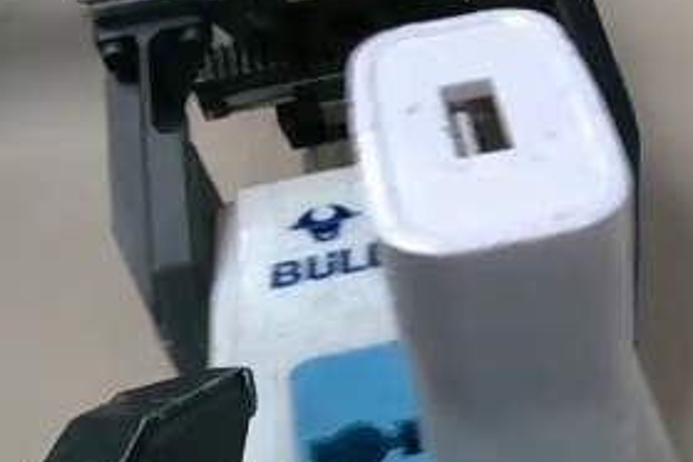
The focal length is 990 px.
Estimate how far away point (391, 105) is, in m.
0.10
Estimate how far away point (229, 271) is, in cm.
15.3
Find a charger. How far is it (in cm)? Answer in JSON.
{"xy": [495, 262], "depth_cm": 8.9}
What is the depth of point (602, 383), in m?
0.10
